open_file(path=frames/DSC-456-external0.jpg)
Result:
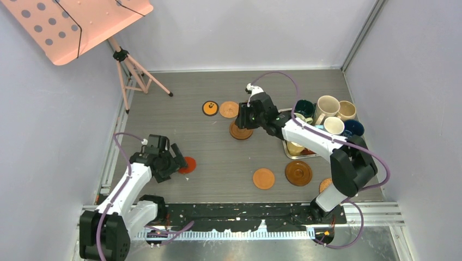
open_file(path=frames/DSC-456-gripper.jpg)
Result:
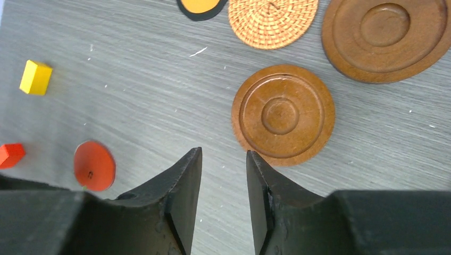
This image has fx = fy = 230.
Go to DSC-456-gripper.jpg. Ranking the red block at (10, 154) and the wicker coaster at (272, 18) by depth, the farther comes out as the red block.
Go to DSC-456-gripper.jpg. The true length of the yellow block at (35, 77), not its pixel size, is 54 millimeters.
